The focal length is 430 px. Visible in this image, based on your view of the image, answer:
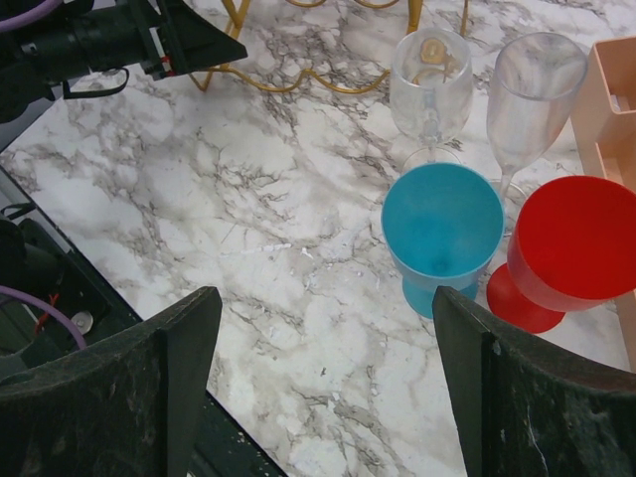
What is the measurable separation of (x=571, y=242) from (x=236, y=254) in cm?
34.9

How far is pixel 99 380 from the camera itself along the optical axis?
78 mm

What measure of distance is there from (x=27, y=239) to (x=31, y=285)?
4.15 inches

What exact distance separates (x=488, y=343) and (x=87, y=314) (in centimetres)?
52.5

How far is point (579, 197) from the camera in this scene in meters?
0.268

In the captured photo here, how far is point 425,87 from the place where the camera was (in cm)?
30.9

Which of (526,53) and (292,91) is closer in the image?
(526,53)

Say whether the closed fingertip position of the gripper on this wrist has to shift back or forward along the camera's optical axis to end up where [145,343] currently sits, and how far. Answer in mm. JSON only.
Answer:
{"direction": "back", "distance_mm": 52}

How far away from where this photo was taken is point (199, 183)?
21.78 inches

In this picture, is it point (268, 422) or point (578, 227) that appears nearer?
point (578, 227)

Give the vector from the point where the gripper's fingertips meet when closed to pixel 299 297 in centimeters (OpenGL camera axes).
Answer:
(-2.3, -4.4, -31.6)

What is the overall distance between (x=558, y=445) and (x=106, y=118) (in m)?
0.698

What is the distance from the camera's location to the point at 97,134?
630mm

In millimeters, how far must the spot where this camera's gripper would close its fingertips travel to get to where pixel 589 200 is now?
212

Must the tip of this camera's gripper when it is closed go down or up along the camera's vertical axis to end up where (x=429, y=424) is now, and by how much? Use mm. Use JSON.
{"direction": "down", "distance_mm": 151}

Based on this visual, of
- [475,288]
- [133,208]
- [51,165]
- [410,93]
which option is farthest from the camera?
[51,165]

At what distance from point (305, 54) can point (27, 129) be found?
0.436 m

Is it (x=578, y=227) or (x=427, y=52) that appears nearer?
(x=578, y=227)

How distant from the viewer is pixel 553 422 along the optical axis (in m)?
0.063

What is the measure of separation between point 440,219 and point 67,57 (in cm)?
37.8

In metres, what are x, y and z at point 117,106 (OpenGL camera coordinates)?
(-0.290, 0.191, -0.641)

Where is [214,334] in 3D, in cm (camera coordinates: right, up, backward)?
(-3.4, -3.2, -14.4)

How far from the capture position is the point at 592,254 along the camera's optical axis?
0.845 ft

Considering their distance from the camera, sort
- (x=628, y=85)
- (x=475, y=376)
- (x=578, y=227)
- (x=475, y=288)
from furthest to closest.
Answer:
(x=628, y=85), (x=475, y=288), (x=578, y=227), (x=475, y=376)

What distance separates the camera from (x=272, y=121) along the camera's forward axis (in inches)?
22.08

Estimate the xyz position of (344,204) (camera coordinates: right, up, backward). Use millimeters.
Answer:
(31, 39, -492)

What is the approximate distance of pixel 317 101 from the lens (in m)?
0.555
